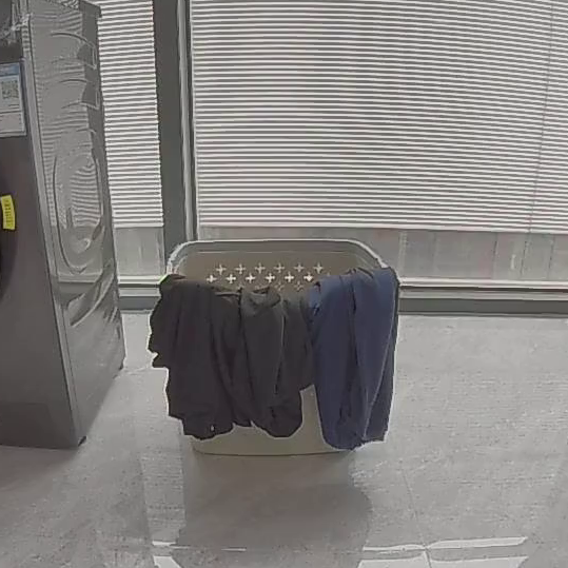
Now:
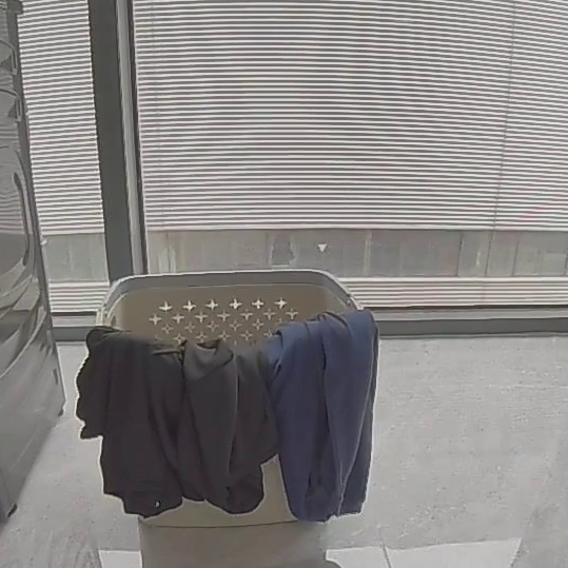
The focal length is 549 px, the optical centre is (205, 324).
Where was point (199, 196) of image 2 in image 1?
[247, 192]
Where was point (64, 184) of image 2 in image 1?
[120, 175]
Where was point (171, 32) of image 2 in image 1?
[218, 28]
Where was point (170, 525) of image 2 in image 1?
[219, 453]
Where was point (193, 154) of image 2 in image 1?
[241, 150]
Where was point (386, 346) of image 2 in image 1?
[411, 317]
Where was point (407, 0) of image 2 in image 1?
[435, 7]
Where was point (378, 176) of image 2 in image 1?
[407, 165]
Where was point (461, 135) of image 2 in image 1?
[483, 129]
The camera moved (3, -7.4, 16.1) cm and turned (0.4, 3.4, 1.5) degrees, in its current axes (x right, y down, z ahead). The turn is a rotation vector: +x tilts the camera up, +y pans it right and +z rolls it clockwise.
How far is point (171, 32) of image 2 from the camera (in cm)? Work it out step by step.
Same point in image 1: (218, 28)
Lens distortion: too large to triangulate
Depth ≈ 123.6 cm
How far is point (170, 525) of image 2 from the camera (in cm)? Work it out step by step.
Same point in image 1: (219, 453)
Lens distortion: too large to triangulate
Depth ≈ 86.1 cm
